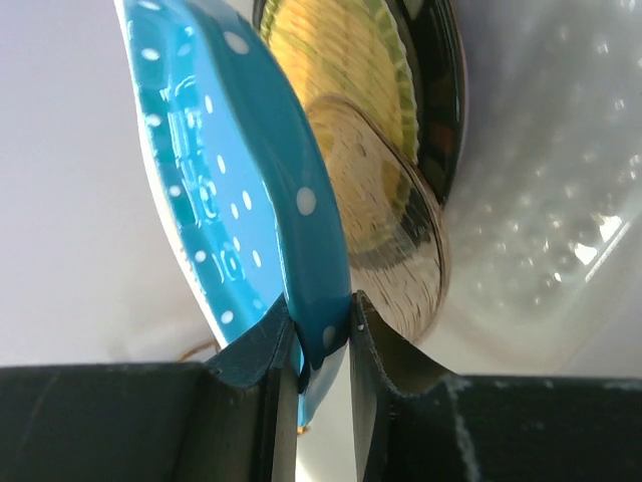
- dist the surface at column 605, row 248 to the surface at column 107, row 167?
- 48.9 cm
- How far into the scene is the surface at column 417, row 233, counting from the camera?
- 20.2 cm
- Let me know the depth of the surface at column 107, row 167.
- 46.1 cm
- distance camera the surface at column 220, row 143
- 20.4 cm
